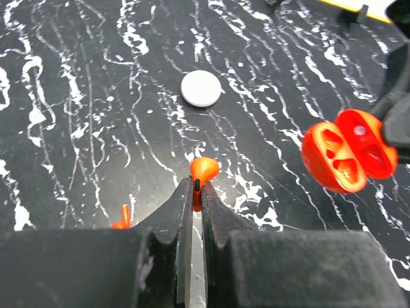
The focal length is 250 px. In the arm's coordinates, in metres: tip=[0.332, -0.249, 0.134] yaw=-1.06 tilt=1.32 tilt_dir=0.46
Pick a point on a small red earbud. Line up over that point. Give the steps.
Small red earbud: at (205, 169)
Going straight down, the gripper lands at: (197, 187)
Error right in the image ≈ 0.002 m
Error up in the image ≈ 0.005 m
Image right, in the arm's axes = (cos(yaw), sin(yaw)) = (cos(-1.06), sin(-1.06)) = (0.489, -0.872)
Image up, in the arm's axes = (-sin(yaw), cos(yaw)) = (0.872, 0.489)
Move = error right × image right + error up × image up = 0.002 × (0.489, -0.872) + 0.005 × (0.872, 0.489) = (0.005, 0.001) m
Goal = tip + move = (0.332, -0.249) + (0.005, 0.001) = (0.337, -0.248) m
Length of the move = √(0.005² + 0.001²) = 0.005 m
Lined up before the move (within 0.02 m)? 0.005 < 0.02, so yes
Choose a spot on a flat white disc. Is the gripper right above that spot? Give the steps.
Flat white disc: at (201, 89)
Going straight down, the gripper lands at: (197, 187)
Error right in the image ≈ 0.024 m
Error up in the image ≈ 0.162 m
Image right, in the arm's axes = (cos(yaw), sin(yaw)) = (cos(-1.06), sin(-1.06)) = (0.489, -0.872)
Image up, in the arm's axes = (-sin(yaw), cos(yaw)) = (0.872, 0.489)
Move = error right × image right + error up × image up = 0.024 × (0.489, -0.872) + 0.162 × (0.872, 0.489) = (0.153, 0.058) m
Goal = tip + move = (0.332, -0.249) + (0.153, 0.058) = (0.485, -0.191) m
Length of the move = √(0.153² + 0.058²) = 0.164 m
Lined up (within 0.02 m)? 0.164 ≥ 0.02, so no
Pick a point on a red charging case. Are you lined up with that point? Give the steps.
Red charging case: at (348, 150)
Going straight down, the gripper lands at: (197, 187)
Error right in the image ≈ 0.096 m
Error up in the image ≈ 0.025 m
Image right, in the arm's axes = (cos(yaw), sin(yaw)) = (cos(-1.06), sin(-1.06)) = (0.489, -0.872)
Image up, in the arm's axes = (-sin(yaw), cos(yaw)) = (0.872, 0.489)
Move = error right × image right + error up × image up = 0.096 × (0.489, -0.872) + 0.025 × (0.872, 0.489) = (0.069, -0.071) m
Goal = tip + move = (0.332, -0.249) + (0.069, -0.071) = (0.401, -0.320) m
Length of the move = √(0.069² + (-0.071)²) = 0.099 m
Lined up (within 0.02 m)? 0.099 ≥ 0.02, so no
